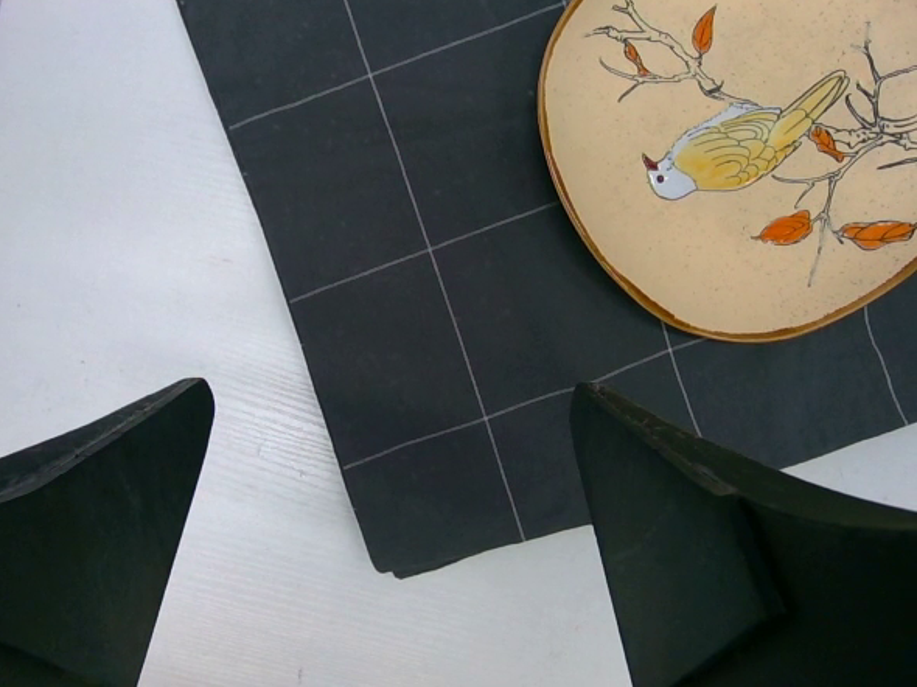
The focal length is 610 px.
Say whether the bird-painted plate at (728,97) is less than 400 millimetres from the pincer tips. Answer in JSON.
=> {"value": true}
